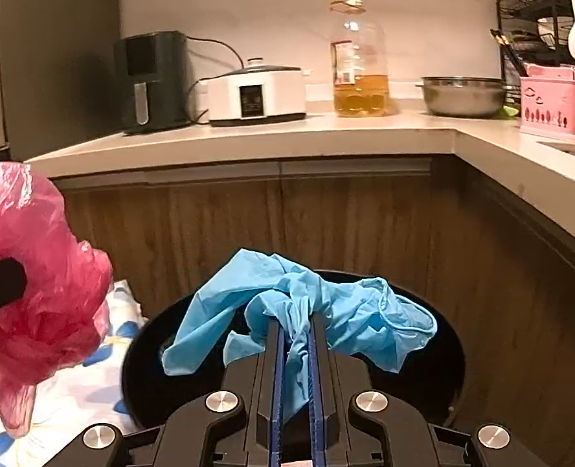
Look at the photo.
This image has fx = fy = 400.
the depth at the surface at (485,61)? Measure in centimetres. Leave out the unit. 110.4
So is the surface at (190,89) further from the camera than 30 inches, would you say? Yep.
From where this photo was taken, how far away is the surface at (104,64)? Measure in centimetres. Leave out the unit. 114.1
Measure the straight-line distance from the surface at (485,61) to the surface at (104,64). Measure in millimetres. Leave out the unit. 1278
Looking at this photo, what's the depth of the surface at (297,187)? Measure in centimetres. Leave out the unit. 77.2
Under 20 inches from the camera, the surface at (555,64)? Nope.
